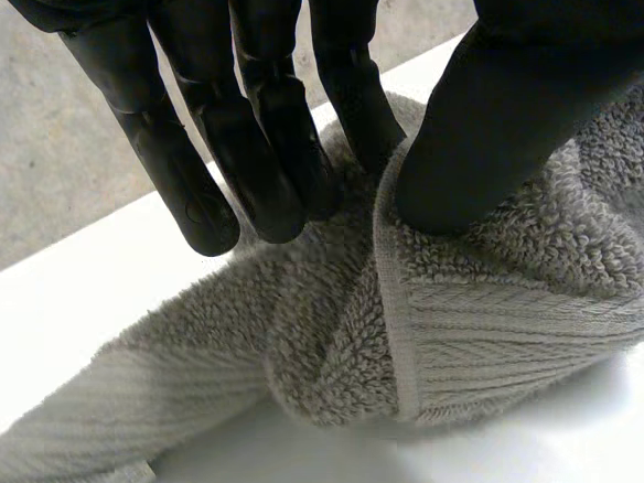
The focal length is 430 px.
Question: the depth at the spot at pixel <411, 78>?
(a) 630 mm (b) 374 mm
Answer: a

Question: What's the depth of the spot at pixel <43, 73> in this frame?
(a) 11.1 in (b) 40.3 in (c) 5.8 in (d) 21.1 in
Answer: d

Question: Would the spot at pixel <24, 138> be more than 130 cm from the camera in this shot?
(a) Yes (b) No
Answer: b

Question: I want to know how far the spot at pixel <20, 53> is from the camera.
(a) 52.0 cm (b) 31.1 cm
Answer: a

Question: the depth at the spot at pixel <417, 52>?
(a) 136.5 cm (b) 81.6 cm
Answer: b

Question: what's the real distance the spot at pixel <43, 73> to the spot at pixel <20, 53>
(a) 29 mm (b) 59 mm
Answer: a

